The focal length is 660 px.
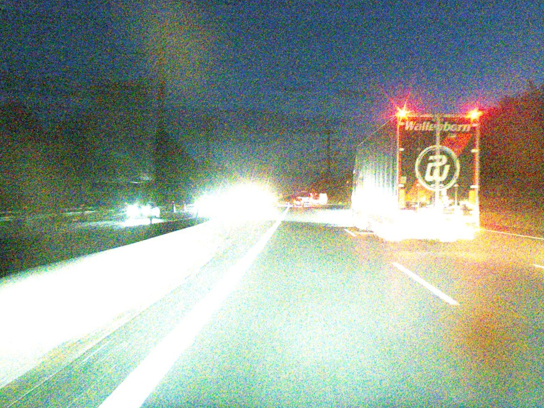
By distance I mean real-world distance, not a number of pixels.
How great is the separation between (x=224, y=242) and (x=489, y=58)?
36.0ft

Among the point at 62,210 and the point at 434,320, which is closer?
the point at 434,320

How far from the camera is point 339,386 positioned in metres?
5.52

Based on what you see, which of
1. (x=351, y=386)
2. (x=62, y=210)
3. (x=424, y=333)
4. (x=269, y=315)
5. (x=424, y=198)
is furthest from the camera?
(x=62, y=210)

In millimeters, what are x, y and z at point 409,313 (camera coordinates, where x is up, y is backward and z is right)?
(-1430, -9017, 1890)

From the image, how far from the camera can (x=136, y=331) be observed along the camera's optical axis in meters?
7.76

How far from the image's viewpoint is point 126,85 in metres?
14.0

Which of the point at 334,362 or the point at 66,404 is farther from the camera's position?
the point at 334,362

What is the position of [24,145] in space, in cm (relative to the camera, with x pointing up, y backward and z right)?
(568, -6866, -2488)

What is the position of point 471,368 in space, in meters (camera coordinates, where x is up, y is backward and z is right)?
(-1.45, -6.07, 1.84)

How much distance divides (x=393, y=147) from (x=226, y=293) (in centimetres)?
1131

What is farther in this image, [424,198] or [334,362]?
[424,198]

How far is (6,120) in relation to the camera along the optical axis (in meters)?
78.5

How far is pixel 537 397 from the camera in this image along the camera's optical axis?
16.8 ft

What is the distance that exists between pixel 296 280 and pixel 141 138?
441 centimetres

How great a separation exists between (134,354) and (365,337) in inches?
100

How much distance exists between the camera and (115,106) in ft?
46.3

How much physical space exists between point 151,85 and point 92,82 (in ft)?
3.90

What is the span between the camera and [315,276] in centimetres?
1329

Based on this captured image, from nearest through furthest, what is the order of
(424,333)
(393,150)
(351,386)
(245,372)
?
(351,386) → (245,372) → (424,333) → (393,150)

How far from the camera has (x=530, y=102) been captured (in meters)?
64.4

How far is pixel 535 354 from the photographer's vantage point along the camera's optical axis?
21.5 feet

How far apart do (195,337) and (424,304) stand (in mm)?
4008
